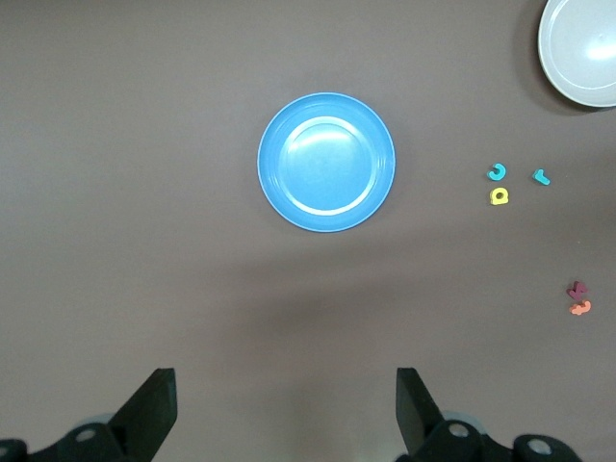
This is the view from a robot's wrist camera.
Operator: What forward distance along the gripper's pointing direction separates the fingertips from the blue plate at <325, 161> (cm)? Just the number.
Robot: 40.3
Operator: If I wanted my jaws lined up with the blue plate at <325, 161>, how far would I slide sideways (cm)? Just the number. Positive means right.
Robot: +3.1
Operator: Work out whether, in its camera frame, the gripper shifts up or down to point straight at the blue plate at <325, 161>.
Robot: up
